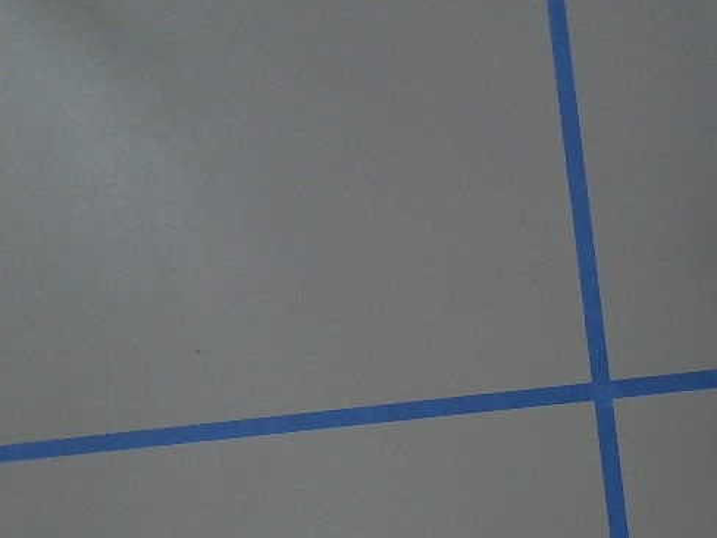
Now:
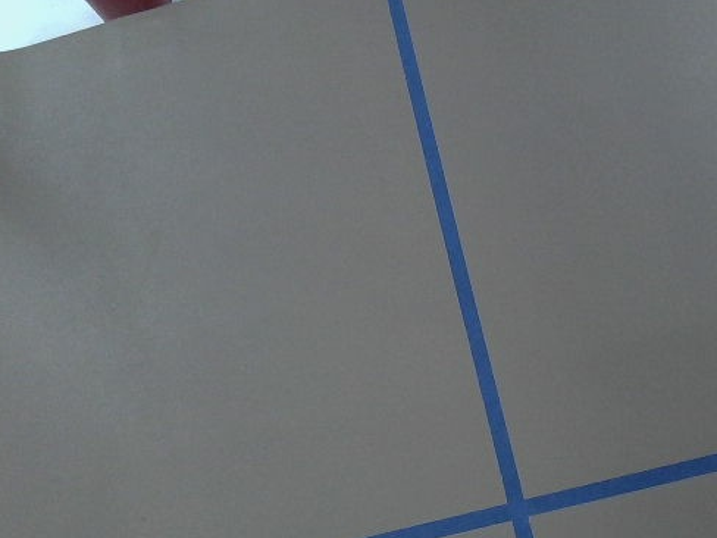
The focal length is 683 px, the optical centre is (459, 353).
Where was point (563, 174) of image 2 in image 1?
[702, 25]
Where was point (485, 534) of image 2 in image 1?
[564, 411]
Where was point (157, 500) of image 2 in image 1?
[219, 335]
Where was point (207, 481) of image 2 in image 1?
[273, 321]
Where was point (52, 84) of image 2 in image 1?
out of view
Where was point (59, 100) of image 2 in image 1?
out of view
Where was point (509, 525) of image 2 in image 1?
[590, 405]
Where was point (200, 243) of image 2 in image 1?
[283, 59]
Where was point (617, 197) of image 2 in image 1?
out of view
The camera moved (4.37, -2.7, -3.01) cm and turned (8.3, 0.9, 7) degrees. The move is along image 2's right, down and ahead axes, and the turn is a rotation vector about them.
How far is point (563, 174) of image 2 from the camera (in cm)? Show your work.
In image 1: (702, 25)
Lens distortion: small
Corrected for the turn = (702, 25) rotated by (-8.3, -0.9, -7) degrees = (643, 116)
Disparity in x = 643 - 563 = 80 px
Pixels from centre = 643 - 459 = 184 px
Depth = (focal length * move right - pixels from centre * move ahead) / disparity = (683 * 4.37 - 184 * (-3.01)) / 80 = (2984.71 - (-553.84)) / 80 = 3538.55 / 80 = 44.2 cm
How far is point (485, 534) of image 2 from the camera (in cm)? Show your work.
In image 1: (564, 411)
Lens distortion: small
Corrected for the turn = (564, 411) rotated by (-8.3, -0.9, -7) degrees = (568, 499)
Disparity in x = 568 - 485 = 83 px
Pixels from centre = 568 - 459 = 109 px
Depth = (focal length * move right - pixels from centre * move ahead) / disparity = (683 * 4.37 - 109 * (-3.01)) / 83 = (2984.71 - (-328.09)) / 83 = 3312.8 / 83 = 39.9 cm
